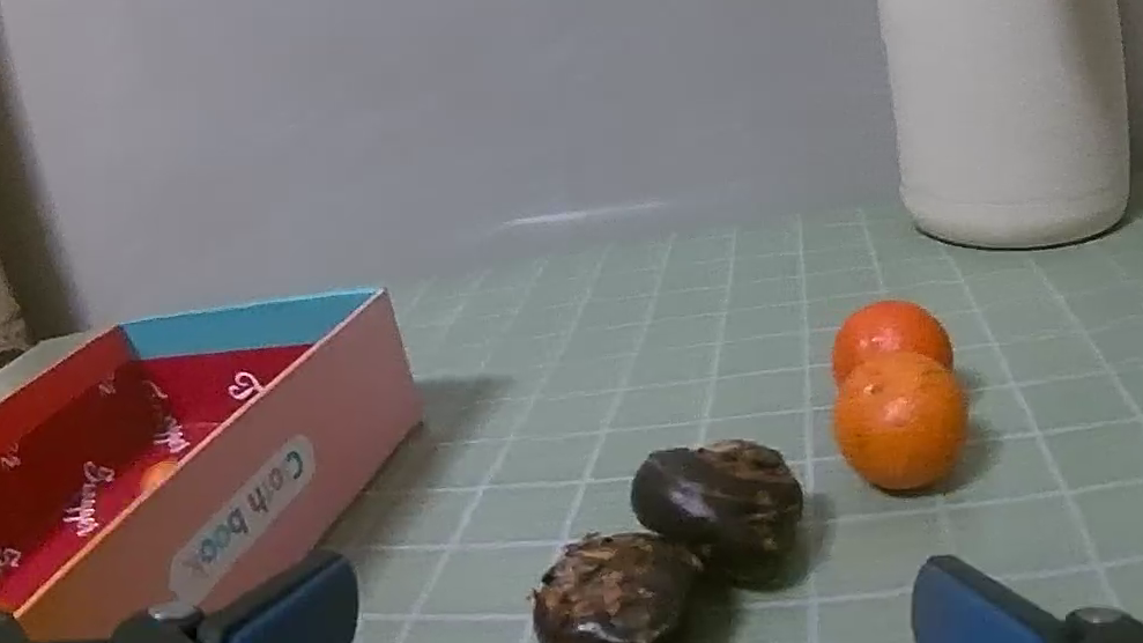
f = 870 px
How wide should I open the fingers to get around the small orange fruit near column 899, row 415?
3.9 centimeters
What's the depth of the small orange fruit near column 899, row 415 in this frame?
23.3 centimeters
